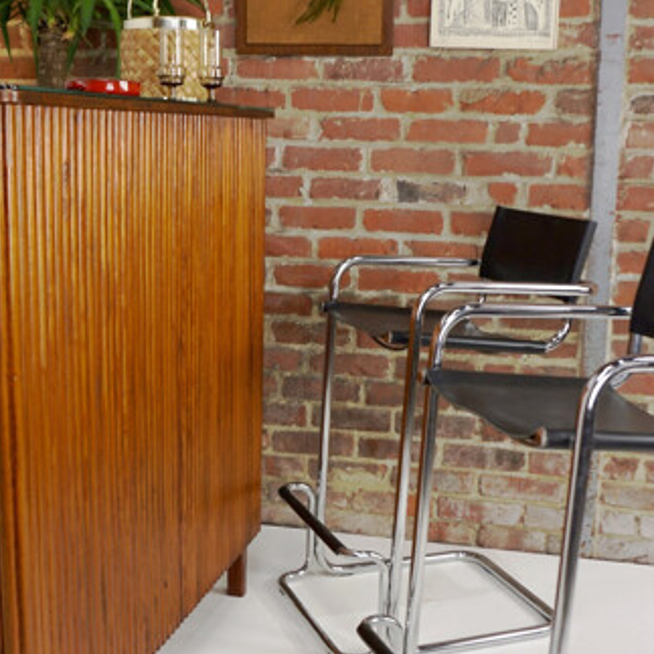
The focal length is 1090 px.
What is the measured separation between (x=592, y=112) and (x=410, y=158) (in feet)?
1.70

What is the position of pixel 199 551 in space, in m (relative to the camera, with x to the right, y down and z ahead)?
(-0.28, 0.50, 2.39)

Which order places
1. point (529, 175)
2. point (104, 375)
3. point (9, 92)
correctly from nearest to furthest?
point (9, 92) < point (104, 375) < point (529, 175)

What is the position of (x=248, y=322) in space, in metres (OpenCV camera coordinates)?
(-0.19, -0.01, 2.65)

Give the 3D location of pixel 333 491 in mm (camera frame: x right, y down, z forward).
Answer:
(18, 507, 3350)

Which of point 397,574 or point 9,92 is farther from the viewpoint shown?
point 397,574

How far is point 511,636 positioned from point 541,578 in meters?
0.49

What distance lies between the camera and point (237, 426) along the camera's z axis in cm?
262

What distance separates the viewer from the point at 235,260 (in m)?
2.53

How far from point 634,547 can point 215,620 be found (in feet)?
4.17

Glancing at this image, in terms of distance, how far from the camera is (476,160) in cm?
311

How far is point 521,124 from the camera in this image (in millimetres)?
3071

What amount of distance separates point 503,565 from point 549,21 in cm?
153

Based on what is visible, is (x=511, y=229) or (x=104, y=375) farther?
(x=511, y=229)

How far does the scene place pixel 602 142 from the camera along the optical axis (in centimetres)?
301

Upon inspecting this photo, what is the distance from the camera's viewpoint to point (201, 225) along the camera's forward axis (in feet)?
7.51

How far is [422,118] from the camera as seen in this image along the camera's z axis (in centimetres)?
313

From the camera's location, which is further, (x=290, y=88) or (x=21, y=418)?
(x=290, y=88)

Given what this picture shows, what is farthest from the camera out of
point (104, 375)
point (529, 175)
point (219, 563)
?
point (529, 175)

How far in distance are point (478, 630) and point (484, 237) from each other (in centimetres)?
112

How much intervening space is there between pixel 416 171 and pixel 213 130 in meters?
0.96

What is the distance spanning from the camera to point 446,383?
7.13ft

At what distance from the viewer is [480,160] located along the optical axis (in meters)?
3.11
